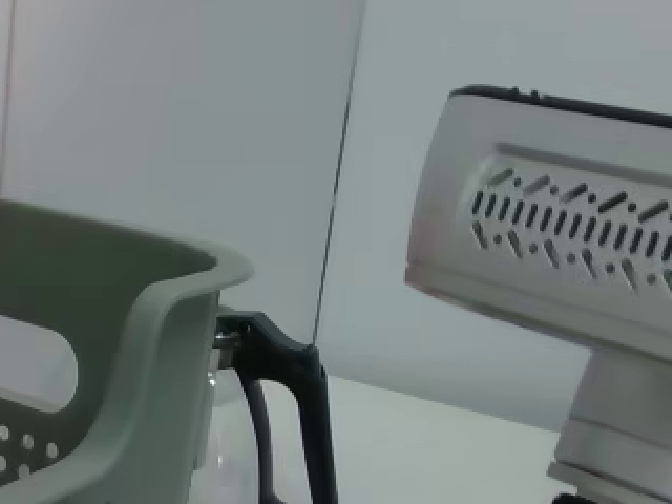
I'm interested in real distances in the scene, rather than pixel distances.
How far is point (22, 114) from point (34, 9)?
0.172ft

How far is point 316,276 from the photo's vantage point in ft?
3.34

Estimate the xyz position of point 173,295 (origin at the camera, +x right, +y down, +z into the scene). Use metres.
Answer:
(-0.038, 0.010, 0.294)

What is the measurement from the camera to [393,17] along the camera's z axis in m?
0.97

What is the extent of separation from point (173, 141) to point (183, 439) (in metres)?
0.48

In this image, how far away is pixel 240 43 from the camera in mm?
835

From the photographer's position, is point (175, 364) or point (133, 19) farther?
point (133, 19)

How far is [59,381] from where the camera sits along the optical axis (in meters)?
0.71

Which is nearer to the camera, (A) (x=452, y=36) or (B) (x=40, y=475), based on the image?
(B) (x=40, y=475)

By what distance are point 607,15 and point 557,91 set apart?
0.200 ft

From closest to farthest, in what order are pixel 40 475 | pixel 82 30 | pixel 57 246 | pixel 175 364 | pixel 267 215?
1. pixel 40 475
2. pixel 175 364
3. pixel 57 246
4. pixel 82 30
5. pixel 267 215

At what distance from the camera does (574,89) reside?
930 mm

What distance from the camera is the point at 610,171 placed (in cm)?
27.9

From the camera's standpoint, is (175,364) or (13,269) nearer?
(175,364)

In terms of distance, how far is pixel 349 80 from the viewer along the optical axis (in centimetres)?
99.1

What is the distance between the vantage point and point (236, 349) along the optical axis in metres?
0.60

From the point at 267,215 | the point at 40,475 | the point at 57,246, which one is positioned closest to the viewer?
the point at 40,475

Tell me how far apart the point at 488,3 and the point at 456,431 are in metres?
0.31

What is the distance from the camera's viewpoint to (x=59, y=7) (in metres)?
0.66

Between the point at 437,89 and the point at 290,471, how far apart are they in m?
0.36

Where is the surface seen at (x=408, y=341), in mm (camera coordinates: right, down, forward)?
(57, 70, 997)

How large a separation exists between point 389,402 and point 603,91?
270 mm

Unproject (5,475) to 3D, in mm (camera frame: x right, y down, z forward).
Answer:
(-105, 71, 402)
